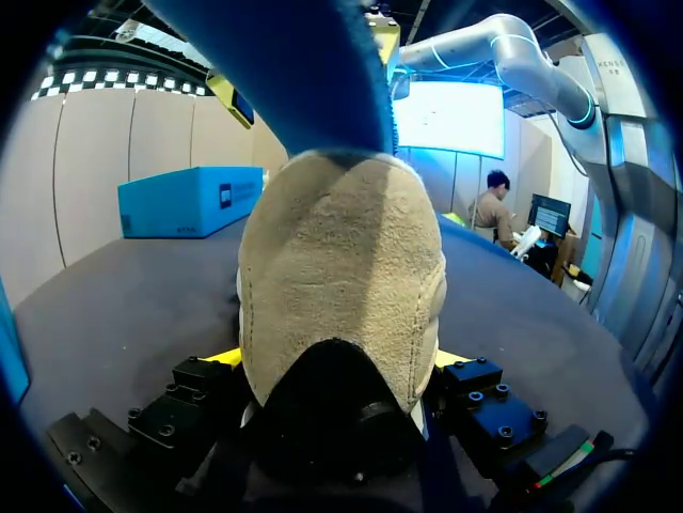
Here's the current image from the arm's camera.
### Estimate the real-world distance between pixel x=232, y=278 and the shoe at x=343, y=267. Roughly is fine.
About 0.2 m

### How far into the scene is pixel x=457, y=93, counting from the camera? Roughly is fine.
About 1.3 m

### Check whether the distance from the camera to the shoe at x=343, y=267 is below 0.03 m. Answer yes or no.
No

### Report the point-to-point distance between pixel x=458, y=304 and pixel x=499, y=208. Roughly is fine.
About 1.7 m

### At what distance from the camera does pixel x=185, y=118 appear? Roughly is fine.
About 1.6 m

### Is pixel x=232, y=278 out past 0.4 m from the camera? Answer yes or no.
No

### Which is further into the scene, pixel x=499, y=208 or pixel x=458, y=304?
Pixel x=499, y=208

